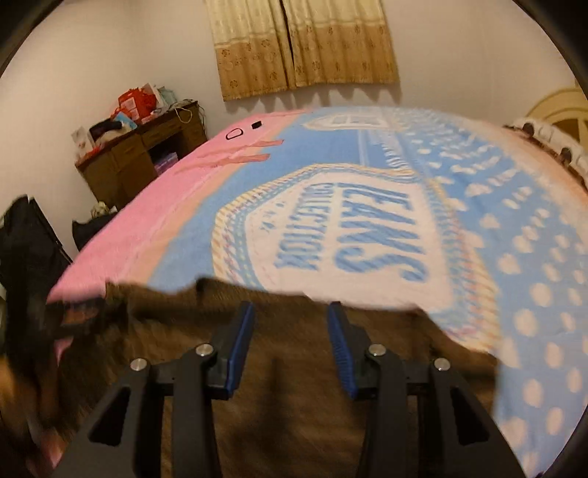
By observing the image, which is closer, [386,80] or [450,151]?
[450,151]

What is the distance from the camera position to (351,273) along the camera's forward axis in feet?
0.693

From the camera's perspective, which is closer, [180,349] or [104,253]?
[180,349]

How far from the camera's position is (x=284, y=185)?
366 mm

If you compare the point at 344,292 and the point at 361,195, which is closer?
the point at 344,292

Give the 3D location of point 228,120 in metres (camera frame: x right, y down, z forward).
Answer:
(-0.578, -1.309, 1.944)

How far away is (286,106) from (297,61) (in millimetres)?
461

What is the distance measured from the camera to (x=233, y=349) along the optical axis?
0.261 feet

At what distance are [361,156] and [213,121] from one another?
7.014ft

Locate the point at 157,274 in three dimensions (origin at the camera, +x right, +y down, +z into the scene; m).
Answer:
(-0.169, 0.030, 0.262)

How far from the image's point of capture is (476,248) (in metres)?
0.193

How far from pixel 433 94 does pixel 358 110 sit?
4.033ft

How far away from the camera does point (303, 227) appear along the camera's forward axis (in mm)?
276

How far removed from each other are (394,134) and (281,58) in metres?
1.549

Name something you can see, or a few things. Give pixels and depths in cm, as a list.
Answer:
- brown garment [294,368]: 15.1 cm
- cluttered wooden desk [140,158]: 131.2 cm
- blanket [368,228]: 25.1 cm

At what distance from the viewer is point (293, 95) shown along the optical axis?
1.652 meters

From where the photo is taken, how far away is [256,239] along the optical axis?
27.5cm

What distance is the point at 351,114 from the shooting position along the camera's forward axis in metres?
0.752
